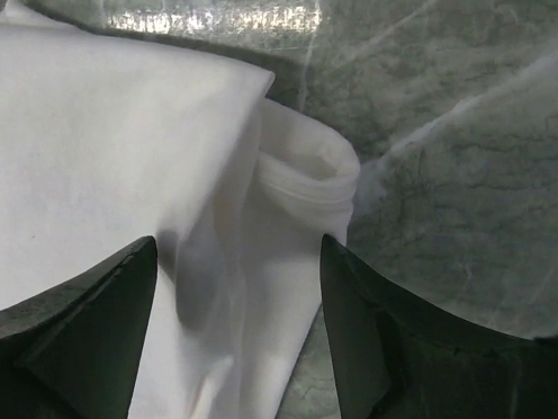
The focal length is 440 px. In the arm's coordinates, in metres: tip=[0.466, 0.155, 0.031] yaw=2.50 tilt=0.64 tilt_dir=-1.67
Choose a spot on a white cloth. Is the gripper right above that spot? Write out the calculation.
White cloth: at (46, 144)
Going straight down, the gripper lands at: (236, 248)
Error right in the picture ≈ -0.071 m
Error up in the picture ≈ 0.032 m
Picture right, in the arm's axes = (cos(yaw), sin(yaw)) = (cos(2.50), sin(2.50)) = (-0.801, 0.598)
Picture up, in the arm's axes = (-sin(yaw), cos(yaw)) = (-0.598, -0.801)
Move = error right × picture right + error up × picture up = -0.071 × (-0.801, 0.598) + 0.032 × (-0.598, -0.801) = (0.038, -0.068) m
Goal = tip + move = (0.466, 0.155) + (0.038, -0.068) = (0.504, 0.087) m
Length of the move = √(0.038² + (-0.068)²) = 0.078 m
Lined up (within 0.02 m)? 0.078 ≥ 0.02, so no
